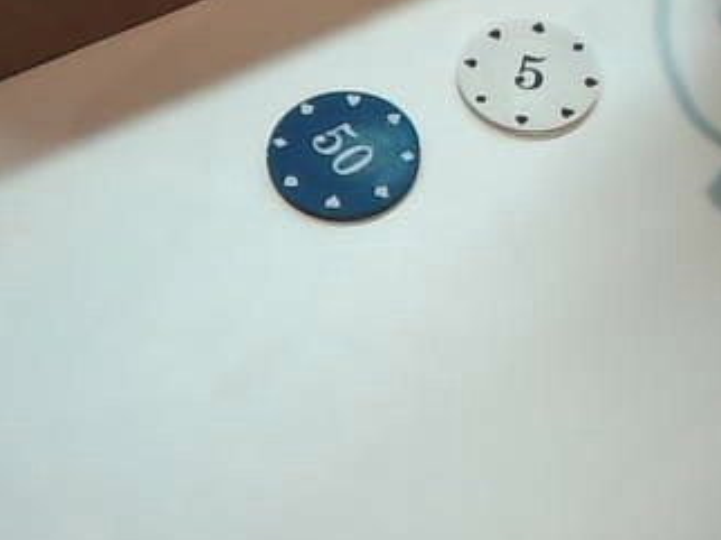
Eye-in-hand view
(1) How far does the point at x=256, y=43 lie from the point of view of this shot? (Unit: m) Just the number.
Solution: 0.274
(2) Of the point at x=265, y=370 and the point at x=345, y=19, which one is farther from the camera?
Solution: point at x=345, y=19
(3) What depth does the camera see the point at x=469, y=119 at? (Unit: m) Just the number.
Solution: 0.259
(4) What's the z-distance of the point at x=455, y=343 from the camera? (Unit: m) Just the number.
Solution: 0.229
(5) Checking: how far is the point at x=350, y=75 from my camera right now? (Unit: m) Just the number.
Solution: 0.268
(6) camera to the point at x=453, y=187 distance pls
(Unit: m) Just the number.
Solution: 0.250
(7) Distance between the point at x=469, y=119 and the point at x=455, y=343 please
(Unit: m) Just the number.
Solution: 0.064
